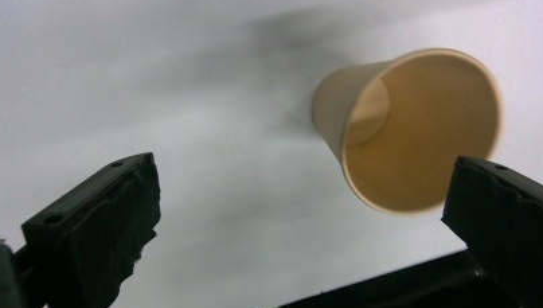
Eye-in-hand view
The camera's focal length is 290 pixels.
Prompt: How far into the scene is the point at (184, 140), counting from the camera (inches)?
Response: 7.4 inches.

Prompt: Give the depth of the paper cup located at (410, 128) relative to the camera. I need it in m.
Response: 0.175 metres.

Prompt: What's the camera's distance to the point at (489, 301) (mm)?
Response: 254 millimetres.

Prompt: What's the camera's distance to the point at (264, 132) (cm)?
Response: 19.3 centimetres.

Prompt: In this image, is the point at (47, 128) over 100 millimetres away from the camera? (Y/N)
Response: Y.

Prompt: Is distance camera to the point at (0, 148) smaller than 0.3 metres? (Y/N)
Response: Y.

